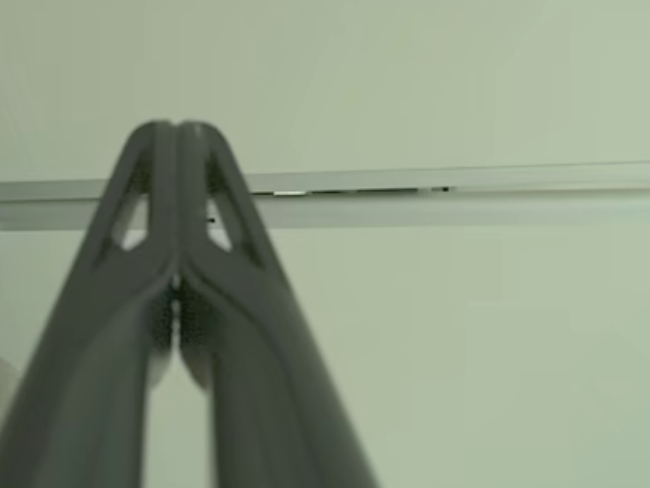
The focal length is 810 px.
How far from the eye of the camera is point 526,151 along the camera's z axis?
926 mm

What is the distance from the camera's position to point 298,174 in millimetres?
914

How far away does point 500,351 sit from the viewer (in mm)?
1146

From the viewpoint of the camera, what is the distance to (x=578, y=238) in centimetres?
102.2

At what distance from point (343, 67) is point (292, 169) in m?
0.141

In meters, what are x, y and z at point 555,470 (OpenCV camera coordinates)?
(0.332, 0.327, 1.348)

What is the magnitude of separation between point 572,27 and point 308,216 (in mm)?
343

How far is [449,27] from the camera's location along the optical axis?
80.4 cm

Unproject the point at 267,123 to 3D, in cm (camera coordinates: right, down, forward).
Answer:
(-5.8, -12.8, 86.0)

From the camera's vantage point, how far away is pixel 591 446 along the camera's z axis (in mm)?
1306

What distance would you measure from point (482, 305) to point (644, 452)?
0.419 m

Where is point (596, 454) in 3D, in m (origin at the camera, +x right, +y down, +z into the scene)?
(0.383, 0.296, 1.323)

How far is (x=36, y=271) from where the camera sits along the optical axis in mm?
964

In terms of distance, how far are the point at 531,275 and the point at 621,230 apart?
0.373ft

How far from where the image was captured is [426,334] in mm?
1112

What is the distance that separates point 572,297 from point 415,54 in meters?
0.420

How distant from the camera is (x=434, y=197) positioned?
96.6cm
